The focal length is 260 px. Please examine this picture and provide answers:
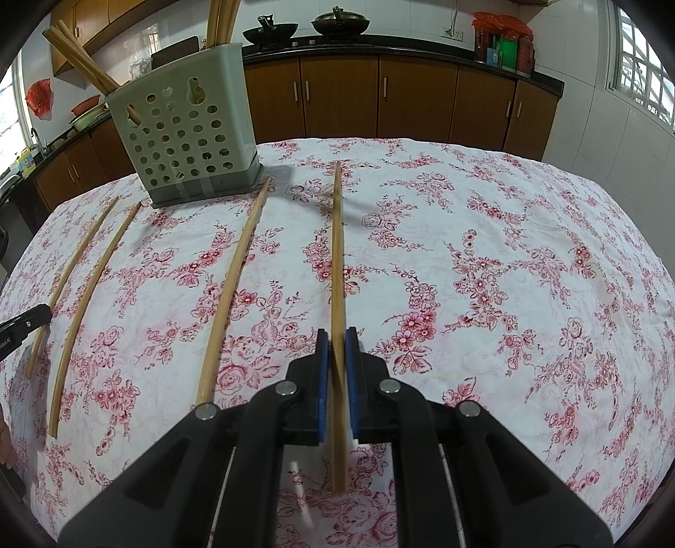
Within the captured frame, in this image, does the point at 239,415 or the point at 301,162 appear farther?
the point at 301,162

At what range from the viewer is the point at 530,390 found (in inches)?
3.95

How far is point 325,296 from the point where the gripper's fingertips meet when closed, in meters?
0.03

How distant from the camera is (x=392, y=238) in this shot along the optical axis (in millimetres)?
181

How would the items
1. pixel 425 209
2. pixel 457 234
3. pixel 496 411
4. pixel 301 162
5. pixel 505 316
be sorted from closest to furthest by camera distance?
pixel 496 411 < pixel 505 316 < pixel 457 234 < pixel 425 209 < pixel 301 162

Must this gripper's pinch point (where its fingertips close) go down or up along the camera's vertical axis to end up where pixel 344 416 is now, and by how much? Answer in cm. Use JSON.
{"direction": "down", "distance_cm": 2.6}

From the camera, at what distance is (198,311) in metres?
0.14

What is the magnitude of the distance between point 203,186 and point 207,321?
14.7 cm

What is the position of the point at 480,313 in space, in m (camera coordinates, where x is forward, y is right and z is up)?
(0.135, 0.085, -0.023)

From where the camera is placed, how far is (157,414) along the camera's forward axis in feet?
0.33

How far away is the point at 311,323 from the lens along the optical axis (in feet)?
0.45

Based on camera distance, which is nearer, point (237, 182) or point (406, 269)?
point (406, 269)

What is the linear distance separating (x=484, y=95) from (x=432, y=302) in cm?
146.3

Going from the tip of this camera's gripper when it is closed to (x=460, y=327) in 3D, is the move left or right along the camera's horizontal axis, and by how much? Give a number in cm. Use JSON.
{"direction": "right", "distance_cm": 6.8}

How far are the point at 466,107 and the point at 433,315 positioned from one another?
56.27 inches

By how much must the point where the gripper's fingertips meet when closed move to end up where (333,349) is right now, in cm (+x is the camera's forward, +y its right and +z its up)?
(-0.6, -0.2, 0.0)

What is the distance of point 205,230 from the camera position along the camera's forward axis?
0.20 meters

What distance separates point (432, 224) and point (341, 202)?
0.250 feet

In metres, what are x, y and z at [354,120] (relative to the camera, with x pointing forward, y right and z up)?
(1.149, 0.096, 0.785)

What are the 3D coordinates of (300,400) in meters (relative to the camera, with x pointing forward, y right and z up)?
(0.072, -0.011, -0.038)

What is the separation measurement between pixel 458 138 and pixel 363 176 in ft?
4.35

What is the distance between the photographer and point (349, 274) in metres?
0.16

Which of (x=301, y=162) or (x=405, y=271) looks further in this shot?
(x=301, y=162)

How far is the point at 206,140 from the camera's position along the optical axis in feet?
0.59

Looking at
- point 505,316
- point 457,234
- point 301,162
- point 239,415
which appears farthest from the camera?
point 301,162

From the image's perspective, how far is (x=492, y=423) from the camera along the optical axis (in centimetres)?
5.4

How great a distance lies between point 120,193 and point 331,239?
33.7cm
